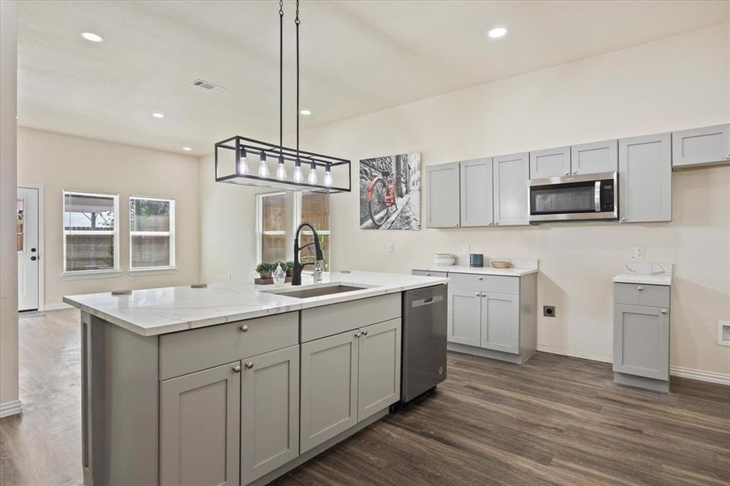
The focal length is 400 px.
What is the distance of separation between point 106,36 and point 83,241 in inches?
190

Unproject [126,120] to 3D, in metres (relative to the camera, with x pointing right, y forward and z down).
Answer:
(-3.56, 5.92, -1.84)

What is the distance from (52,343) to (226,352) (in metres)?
4.18

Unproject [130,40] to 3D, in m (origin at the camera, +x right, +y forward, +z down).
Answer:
(-2.11, 3.56, -1.82)

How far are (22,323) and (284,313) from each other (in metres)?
5.72

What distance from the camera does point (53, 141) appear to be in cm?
662

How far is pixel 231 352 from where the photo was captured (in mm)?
1748

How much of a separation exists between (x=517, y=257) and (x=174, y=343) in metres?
3.72

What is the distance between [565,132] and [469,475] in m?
3.41

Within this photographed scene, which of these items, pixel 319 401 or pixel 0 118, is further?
pixel 0 118

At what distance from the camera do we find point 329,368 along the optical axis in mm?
2234

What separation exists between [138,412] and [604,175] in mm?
3932

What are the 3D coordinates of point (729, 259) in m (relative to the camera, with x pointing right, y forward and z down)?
(3.04, 3.29, 0.14)

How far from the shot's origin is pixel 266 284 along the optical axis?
2838 millimetres

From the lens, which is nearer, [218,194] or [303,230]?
[303,230]

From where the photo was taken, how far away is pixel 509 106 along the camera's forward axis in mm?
4406

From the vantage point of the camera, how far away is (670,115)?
11.5 feet

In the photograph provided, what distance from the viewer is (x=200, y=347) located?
1.64 meters

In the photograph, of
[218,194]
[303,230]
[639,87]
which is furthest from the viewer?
[218,194]

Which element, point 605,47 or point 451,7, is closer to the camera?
point 451,7

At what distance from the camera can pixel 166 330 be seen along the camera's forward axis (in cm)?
150

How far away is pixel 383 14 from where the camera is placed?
3158 millimetres

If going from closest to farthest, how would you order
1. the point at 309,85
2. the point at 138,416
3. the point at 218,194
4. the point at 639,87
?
the point at 138,416 → the point at 639,87 → the point at 309,85 → the point at 218,194
